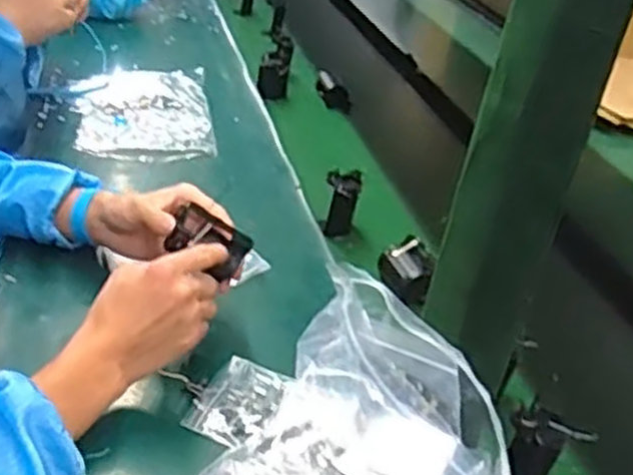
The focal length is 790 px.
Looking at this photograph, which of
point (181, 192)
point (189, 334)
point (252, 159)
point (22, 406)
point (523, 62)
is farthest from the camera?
point (252, 159)

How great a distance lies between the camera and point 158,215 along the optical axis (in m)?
0.70

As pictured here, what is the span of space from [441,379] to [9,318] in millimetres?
397

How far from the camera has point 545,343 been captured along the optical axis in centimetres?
91.8

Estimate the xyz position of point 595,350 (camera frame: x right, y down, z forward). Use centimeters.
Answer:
(29.0, 12.0, 89.8)

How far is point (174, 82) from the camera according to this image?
1.26 m

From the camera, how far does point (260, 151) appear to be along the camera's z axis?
3.534 feet

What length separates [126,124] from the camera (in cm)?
112.1

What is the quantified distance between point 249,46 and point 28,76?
0.54m

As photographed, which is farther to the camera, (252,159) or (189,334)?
(252,159)

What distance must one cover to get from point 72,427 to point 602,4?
424 mm

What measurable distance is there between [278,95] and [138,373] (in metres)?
0.77

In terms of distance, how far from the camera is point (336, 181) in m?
0.93

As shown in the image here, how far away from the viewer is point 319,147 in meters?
1.14

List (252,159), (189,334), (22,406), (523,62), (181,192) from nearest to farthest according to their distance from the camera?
(523,62)
(22,406)
(189,334)
(181,192)
(252,159)

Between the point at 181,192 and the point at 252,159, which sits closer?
the point at 181,192

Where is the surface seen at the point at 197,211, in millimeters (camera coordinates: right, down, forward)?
(-105, -22, 685)

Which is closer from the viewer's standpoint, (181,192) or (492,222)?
(492,222)

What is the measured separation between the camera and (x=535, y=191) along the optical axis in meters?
0.45

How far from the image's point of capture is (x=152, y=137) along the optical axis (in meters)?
1.10

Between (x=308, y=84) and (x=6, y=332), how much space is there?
2.730ft

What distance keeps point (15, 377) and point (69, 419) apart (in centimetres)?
6.1

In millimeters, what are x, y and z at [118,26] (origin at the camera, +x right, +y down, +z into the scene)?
(-397, -424, 1549)
